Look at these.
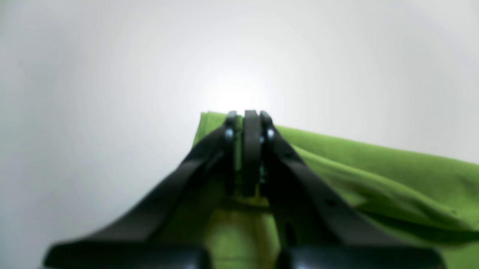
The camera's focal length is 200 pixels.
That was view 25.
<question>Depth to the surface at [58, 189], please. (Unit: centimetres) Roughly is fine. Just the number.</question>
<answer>13</answer>
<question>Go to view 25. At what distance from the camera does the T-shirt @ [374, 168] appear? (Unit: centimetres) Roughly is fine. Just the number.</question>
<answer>14</answer>
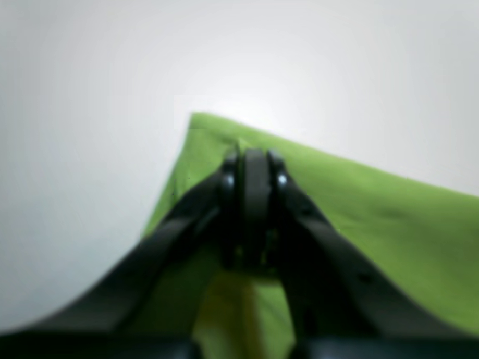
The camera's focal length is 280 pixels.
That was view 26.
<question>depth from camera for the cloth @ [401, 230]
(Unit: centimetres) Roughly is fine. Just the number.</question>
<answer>15</answer>
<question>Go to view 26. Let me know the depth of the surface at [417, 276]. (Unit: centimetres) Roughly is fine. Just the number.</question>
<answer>15</answer>
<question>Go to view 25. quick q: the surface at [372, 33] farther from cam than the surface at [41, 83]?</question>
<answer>yes</answer>
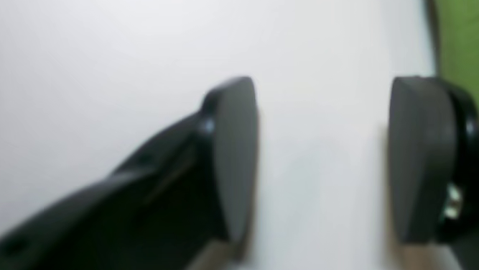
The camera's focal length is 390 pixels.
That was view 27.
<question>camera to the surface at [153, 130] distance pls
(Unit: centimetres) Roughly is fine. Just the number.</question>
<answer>12</answer>
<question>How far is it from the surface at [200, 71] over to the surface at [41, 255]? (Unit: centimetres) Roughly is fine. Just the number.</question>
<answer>8</answer>
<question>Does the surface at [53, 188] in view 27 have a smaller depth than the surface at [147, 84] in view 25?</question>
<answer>yes</answer>
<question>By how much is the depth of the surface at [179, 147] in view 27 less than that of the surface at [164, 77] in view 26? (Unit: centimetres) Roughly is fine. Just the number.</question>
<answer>10</answer>
